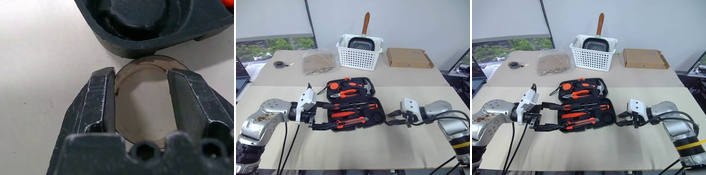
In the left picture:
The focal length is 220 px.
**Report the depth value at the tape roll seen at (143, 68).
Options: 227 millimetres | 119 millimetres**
119 millimetres

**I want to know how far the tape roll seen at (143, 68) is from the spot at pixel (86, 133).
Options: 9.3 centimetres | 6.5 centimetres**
6.5 centimetres

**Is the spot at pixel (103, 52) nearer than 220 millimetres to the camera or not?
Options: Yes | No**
Yes

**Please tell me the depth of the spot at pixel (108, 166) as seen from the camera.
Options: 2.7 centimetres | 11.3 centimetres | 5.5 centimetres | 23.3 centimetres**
5.5 centimetres

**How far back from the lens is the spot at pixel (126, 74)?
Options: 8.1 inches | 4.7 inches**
4.7 inches

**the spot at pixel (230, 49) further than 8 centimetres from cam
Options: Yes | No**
Yes

